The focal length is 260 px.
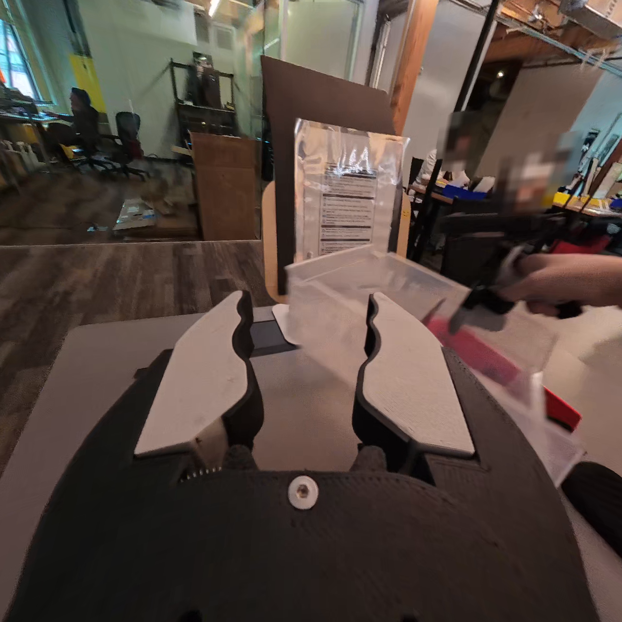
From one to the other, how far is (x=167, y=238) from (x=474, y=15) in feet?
18.634

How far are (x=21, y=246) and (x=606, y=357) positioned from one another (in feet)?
12.011

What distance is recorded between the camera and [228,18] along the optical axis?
12.716 ft

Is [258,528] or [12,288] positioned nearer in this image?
[258,528]

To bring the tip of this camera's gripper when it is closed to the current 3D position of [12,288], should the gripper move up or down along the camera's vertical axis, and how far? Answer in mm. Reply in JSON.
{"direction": "up", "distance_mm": 138}

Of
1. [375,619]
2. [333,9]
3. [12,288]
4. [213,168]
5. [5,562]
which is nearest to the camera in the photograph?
[375,619]

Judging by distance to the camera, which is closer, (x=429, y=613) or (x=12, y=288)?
(x=429, y=613)

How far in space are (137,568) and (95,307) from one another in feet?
6.999

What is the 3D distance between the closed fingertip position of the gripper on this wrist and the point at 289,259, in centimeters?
37.9

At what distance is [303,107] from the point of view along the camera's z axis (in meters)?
0.475

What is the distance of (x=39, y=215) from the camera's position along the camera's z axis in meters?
2.726

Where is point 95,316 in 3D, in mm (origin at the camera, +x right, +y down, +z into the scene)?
(-1335, 35, 1616)

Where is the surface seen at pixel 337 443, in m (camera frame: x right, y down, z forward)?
(0.045, 0.222, 0.438)

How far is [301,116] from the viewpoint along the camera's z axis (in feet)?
1.541

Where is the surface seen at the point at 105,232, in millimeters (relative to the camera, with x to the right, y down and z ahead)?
(-2053, -782, 2607)

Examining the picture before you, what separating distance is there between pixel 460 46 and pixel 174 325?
6.254 m

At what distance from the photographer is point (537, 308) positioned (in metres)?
0.324

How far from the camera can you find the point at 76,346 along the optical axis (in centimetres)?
52.2

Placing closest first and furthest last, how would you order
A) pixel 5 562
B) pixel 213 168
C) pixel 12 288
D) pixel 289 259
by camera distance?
pixel 5 562, pixel 289 259, pixel 12 288, pixel 213 168

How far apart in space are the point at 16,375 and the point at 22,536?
4.641ft

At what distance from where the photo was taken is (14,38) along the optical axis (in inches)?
151.53

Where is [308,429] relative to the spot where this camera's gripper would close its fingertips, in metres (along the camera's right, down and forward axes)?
(-0.003, 0.214, 0.308)

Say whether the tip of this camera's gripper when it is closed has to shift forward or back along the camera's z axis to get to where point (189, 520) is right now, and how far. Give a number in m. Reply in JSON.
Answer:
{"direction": "back", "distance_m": 0.098}

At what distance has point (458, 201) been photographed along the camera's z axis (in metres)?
1.026

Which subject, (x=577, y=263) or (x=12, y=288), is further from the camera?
(x=12, y=288)

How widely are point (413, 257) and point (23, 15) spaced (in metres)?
6.642

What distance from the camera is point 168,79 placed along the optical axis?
4.665 metres
